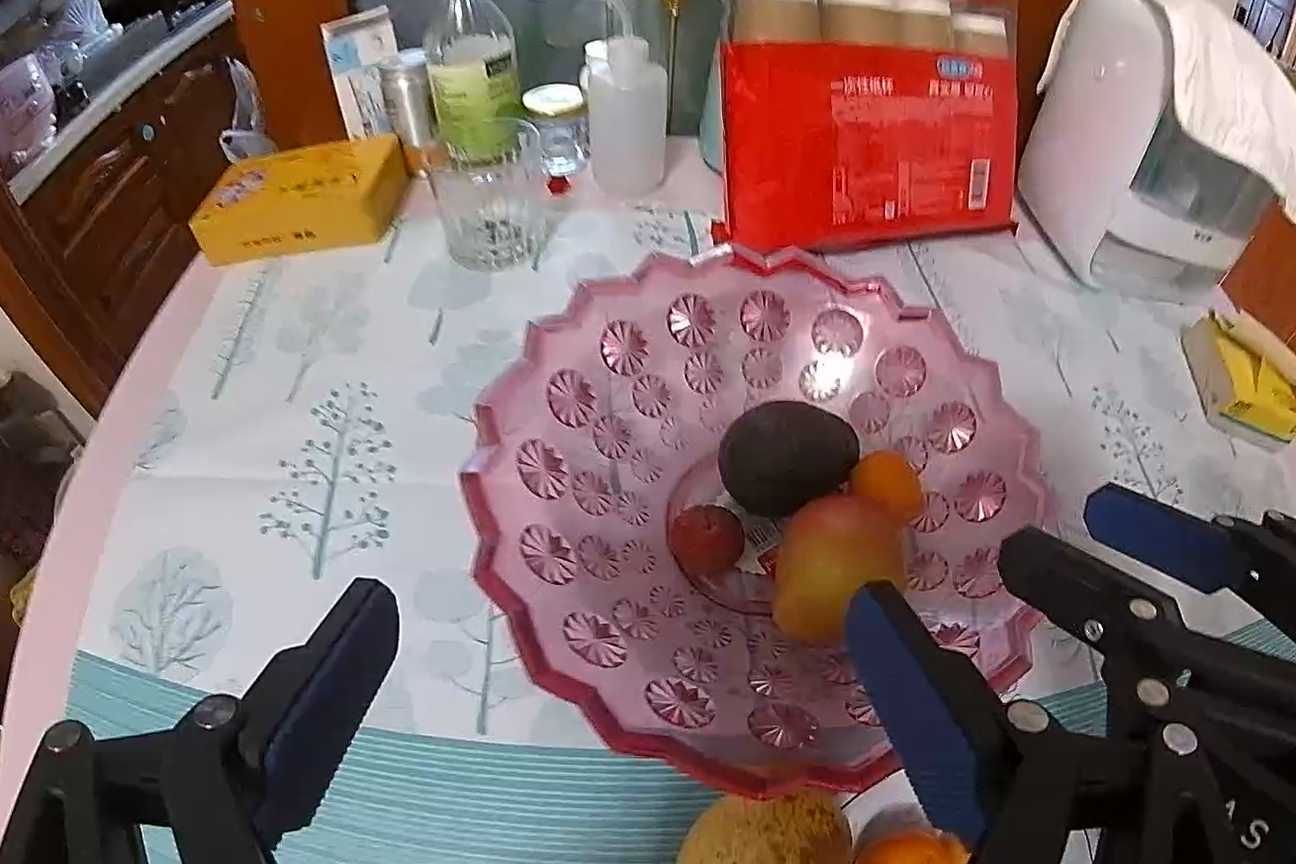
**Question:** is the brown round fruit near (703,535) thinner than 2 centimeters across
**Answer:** No

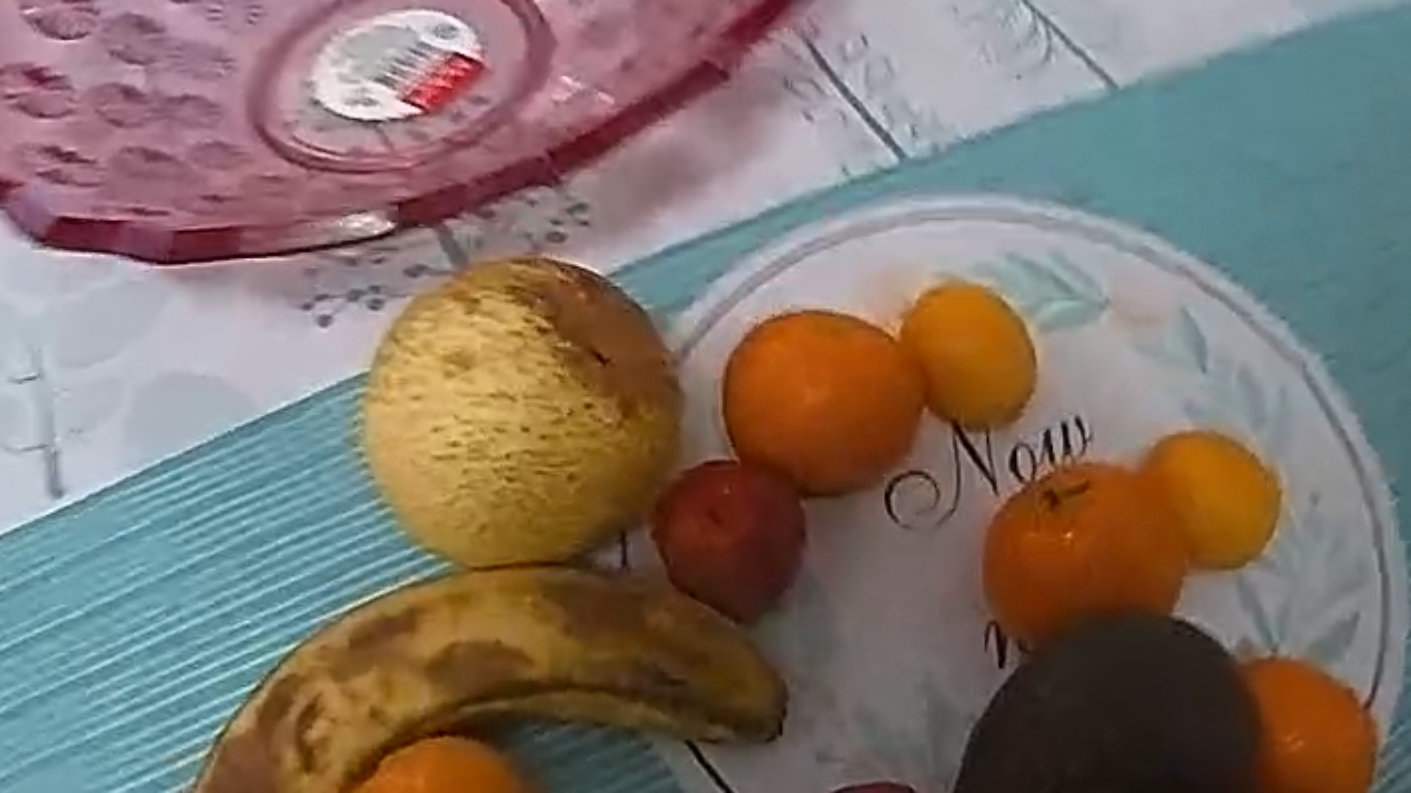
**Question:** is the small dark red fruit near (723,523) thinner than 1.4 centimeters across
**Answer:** No

